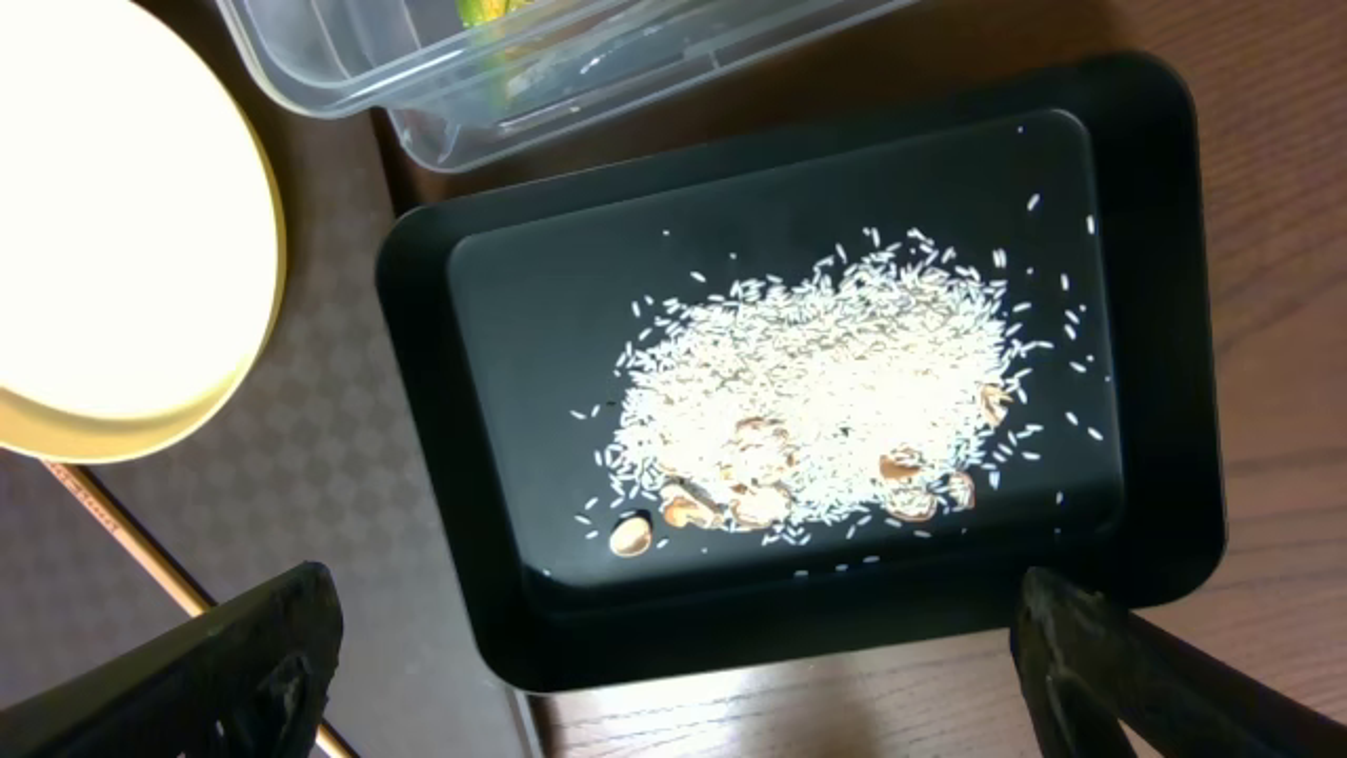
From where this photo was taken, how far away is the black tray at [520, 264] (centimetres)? 26.8 centimetres.
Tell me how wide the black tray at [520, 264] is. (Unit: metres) 0.194 metres.
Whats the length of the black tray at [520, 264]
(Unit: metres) 0.275 metres.
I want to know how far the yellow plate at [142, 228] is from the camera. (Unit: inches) 10.8 inches.
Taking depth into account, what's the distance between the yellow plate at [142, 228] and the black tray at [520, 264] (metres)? 0.157 metres.
